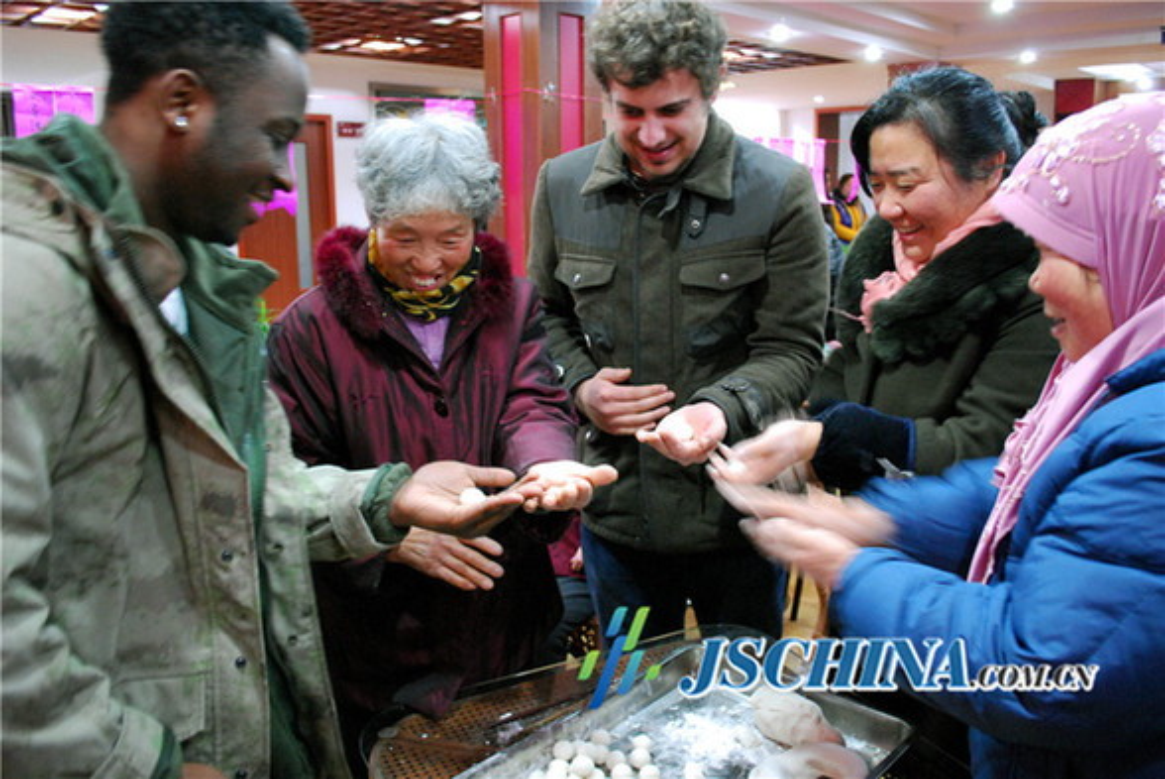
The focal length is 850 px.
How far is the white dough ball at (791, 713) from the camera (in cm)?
145.6
